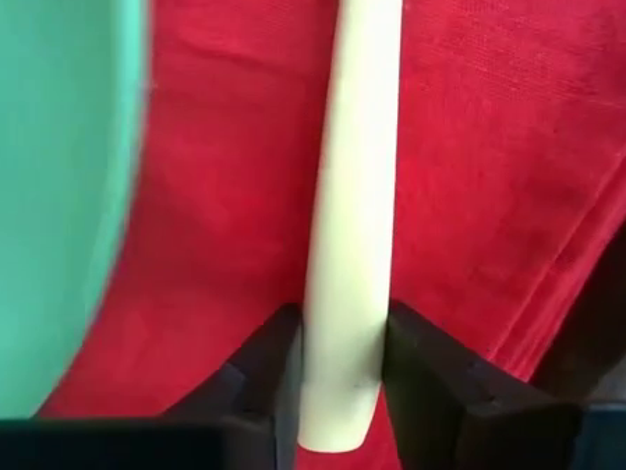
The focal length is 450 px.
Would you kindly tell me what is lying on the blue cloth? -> The cloth is actually red, and a long, pale item with a rounded end is over it.
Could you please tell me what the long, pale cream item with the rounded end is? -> It looks like the smooth handle of a utensil, though the rest of it is out of view.
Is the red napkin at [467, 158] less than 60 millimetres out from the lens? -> no
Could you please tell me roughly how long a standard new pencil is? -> About 19 centimetres.
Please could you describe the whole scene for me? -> A close-up view shows a long, pale cream item between the dark jaws of a gripper, above a red cloth. Part of a smooth green object with a curved edge is on the left, and a dark area is visible on the right.
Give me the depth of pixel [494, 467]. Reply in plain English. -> From where the picture was taken, pixel [494, 467] is about 53 millimetres away.
